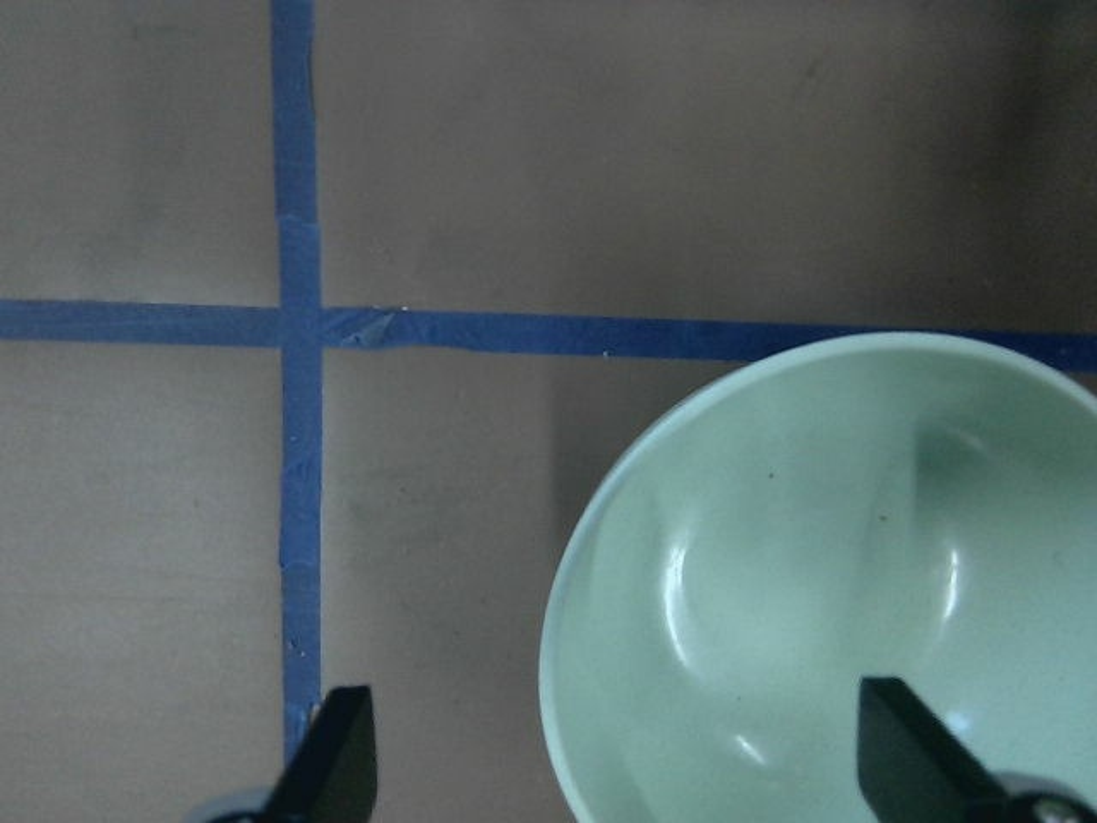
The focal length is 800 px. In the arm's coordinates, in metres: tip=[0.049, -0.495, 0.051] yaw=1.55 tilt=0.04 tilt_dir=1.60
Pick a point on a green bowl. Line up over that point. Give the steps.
Green bowl: pixel (869, 504)
Going straight down, the gripper lands at: (601, 658)
Error right in the image ≈ 0.071 m
Error up in the image ≈ 0.026 m
Image right, in the arm's axes = (cos(yaw), sin(yaw)) = (cos(1.55), sin(1.55)) = (0.021, 1.000)
Image up, in the arm's axes = (-sin(yaw), cos(yaw)) = (-1.000, 0.021)
Move = error right * image right + error up * image up = 0.071 * (0.021, 1.000) + 0.026 * (-1.000, 0.021) = (-0.025, 0.072) m
New position = tip + move = (0.049, -0.495) + (-0.025, 0.072) = (0.024, -0.423) m
Length of the move = sqrt((-0.025)^2 + 0.072^2) = 0.076 m
Lined up before the move (within 0.02 m)? 0.076 >= 0.02, so no
